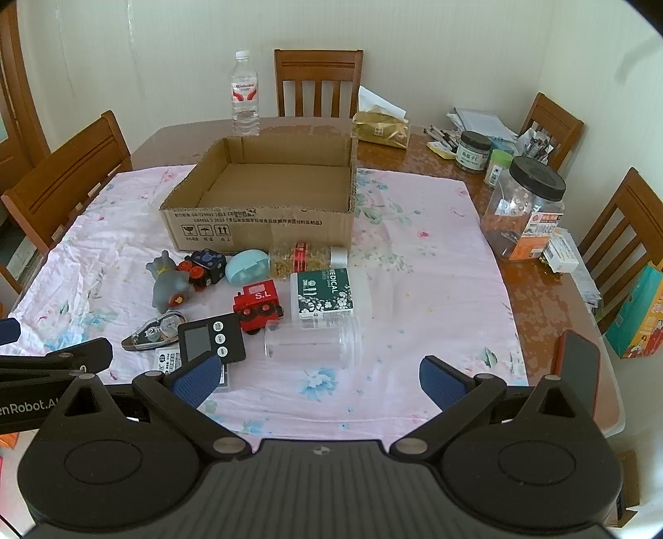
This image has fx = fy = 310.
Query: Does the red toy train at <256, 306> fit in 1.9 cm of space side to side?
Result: No.
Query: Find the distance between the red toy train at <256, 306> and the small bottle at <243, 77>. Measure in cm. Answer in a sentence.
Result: The small bottle at <243, 77> lies at a distance from the red toy train at <256, 306> of about 52.3 cm.
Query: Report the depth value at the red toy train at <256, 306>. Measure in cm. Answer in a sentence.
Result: Seen from the camera, the red toy train at <256, 306> lies at a depth of 32.7 cm.
